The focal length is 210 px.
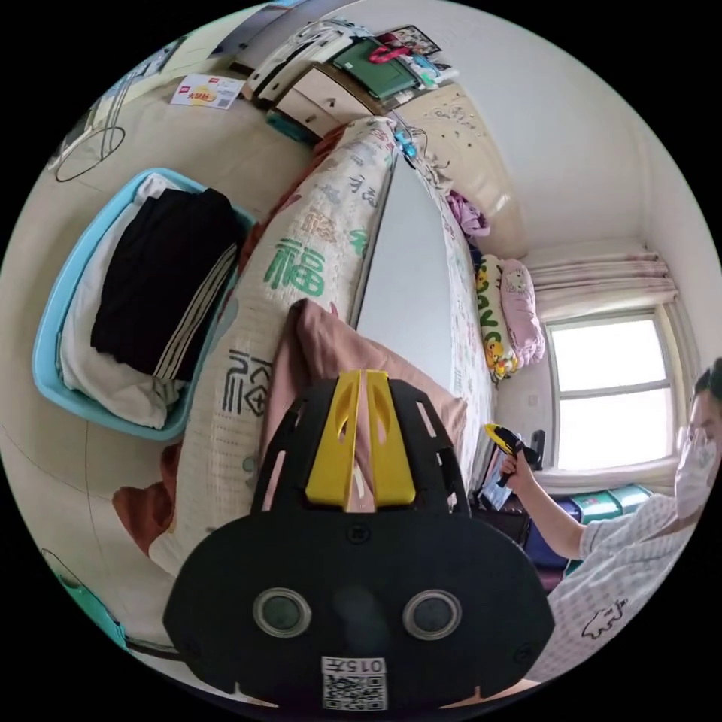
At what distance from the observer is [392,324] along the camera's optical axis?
363mm

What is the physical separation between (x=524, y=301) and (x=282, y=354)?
1401 mm

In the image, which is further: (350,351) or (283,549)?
(350,351)

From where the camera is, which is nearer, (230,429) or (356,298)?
(230,429)

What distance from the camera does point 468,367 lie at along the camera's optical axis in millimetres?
750

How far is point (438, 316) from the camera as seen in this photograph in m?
0.547

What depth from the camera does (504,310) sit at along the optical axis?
1107 mm

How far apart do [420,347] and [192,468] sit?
1.392 feet

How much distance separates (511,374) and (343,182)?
5.405 ft

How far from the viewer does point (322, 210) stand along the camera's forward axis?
0.287 metres

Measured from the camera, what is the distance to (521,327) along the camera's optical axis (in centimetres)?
100.2

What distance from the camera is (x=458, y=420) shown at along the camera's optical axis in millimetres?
510

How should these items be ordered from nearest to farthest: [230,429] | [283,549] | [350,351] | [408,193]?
[283,549] < [230,429] < [350,351] < [408,193]

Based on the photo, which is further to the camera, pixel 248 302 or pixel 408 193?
pixel 408 193

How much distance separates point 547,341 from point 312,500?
6.403ft

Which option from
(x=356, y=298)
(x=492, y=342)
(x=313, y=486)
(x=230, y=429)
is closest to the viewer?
(x=313, y=486)

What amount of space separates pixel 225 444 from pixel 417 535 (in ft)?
0.583

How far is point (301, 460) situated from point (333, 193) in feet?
1.425

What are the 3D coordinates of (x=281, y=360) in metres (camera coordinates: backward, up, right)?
(-0.192, 0.007, -0.080)

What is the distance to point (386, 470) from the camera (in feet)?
0.227

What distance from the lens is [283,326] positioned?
0.686 ft

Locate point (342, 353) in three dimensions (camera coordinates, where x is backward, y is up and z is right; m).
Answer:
(-0.223, 0.015, -0.025)

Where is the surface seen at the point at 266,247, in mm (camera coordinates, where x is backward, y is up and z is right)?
(-231, 156, -129)
